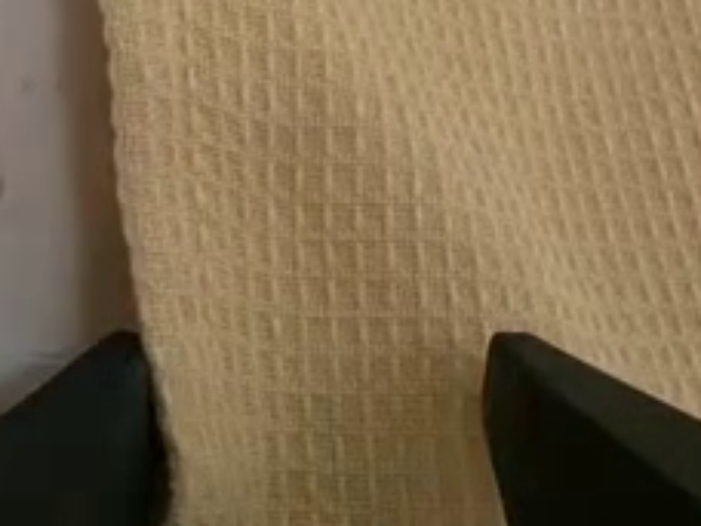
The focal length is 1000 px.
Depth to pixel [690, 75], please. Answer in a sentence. From where the picture was taken, pixel [690, 75] is about 5.4 inches away.
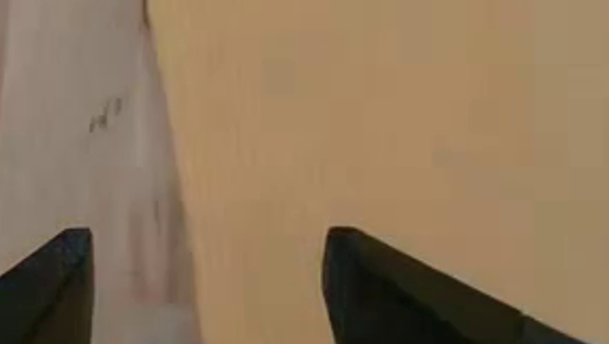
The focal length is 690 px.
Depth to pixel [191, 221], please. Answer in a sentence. From where the picture was taken, pixel [191, 221] is about 7.8 inches away.
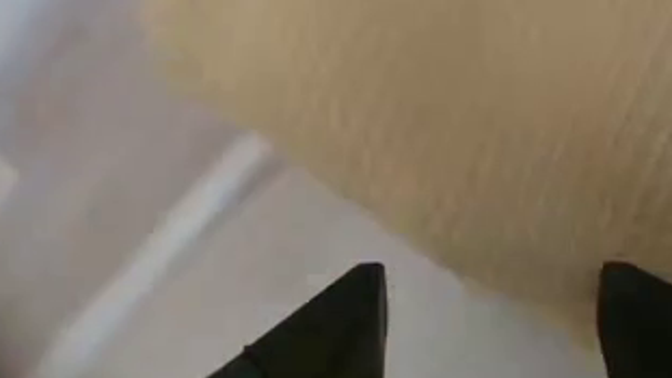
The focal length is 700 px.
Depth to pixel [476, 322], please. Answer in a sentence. From where the picture was taken, pixel [476, 322] is about 5.6 inches away.
